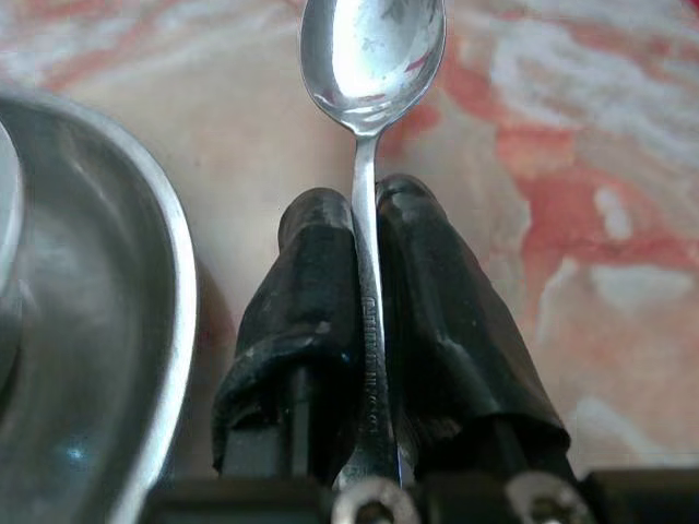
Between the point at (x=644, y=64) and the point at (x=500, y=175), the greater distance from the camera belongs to the point at (x=644, y=64).
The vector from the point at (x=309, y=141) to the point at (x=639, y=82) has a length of 16.5 centimetres.
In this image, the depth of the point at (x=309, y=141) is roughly 17.6 centimetres.
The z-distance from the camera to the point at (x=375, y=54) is 12.4 centimetres.
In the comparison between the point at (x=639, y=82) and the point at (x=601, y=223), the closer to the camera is the point at (x=601, y=223).
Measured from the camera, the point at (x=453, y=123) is 18.7 centimetres away.
